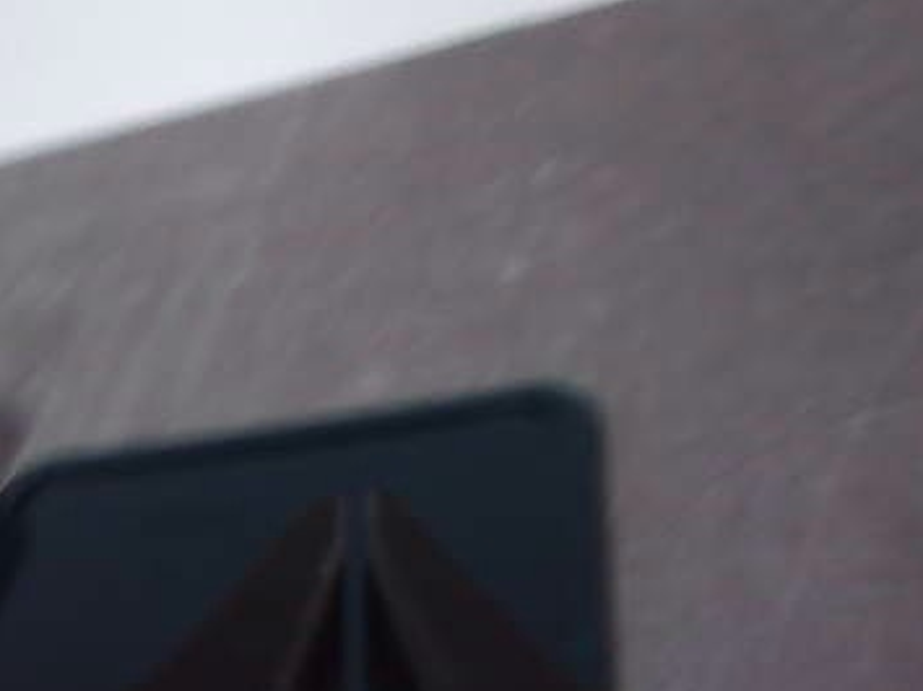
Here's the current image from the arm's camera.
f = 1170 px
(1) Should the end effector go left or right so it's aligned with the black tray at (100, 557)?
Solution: left
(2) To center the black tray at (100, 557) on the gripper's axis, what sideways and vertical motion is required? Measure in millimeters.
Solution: 100 millimeters left and 218 millimeters down
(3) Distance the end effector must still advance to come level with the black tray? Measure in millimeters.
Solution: 292 millimeters
